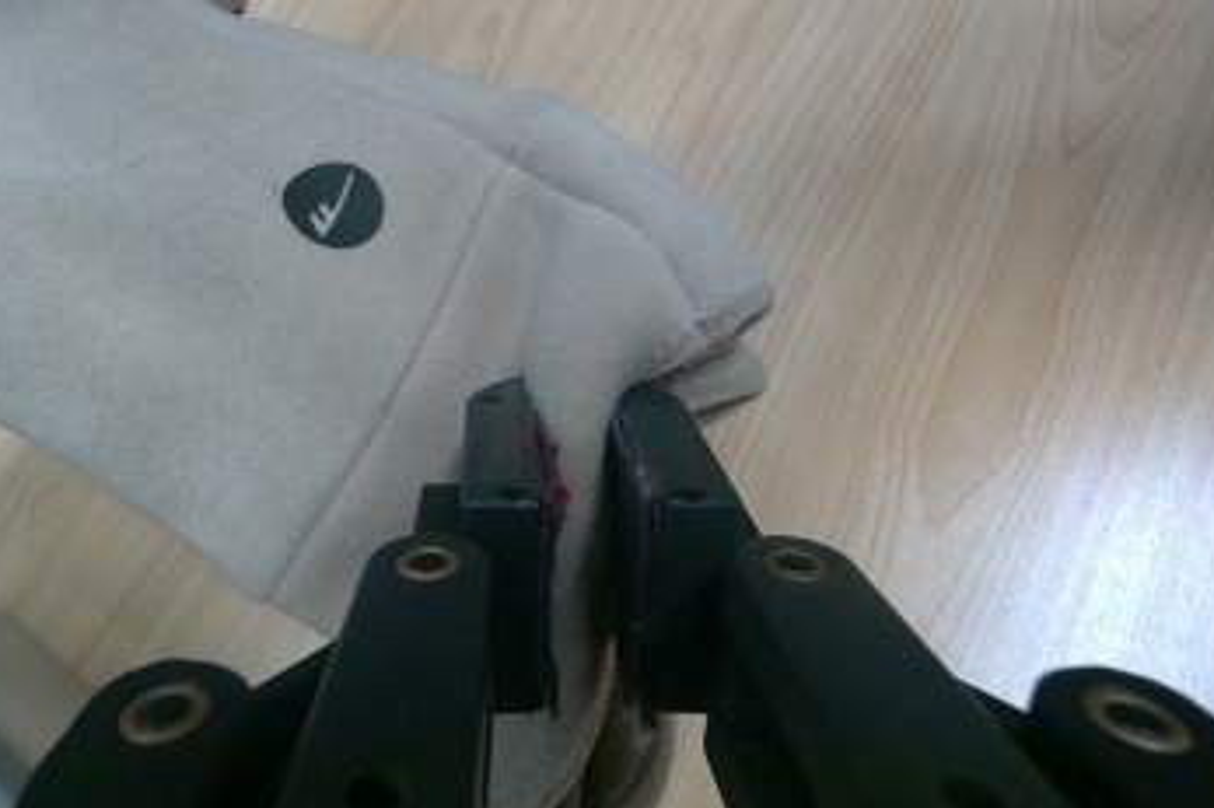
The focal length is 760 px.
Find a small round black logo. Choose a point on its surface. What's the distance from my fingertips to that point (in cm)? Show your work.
Where the fingertips would meet: pixel (561, 470), depth ≈ 11.4 cm
Small round black logo: pixel (334, 197), depth ≈ 13.8 cm
Ahead = object depth − fingertip depth = 13.8 − 11.4 = 2.4 cm
Right of the fingertips ≈ -3.9 cm
Down from the fingertips ≈ -4.8 cm
Total distance = √(ahead² + right² + down²) = √(2.4² + (-3.9)² + (-4.8)²) = 6.6 cm
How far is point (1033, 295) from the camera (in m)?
0.217
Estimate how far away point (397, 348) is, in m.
0.121
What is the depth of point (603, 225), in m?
0.121
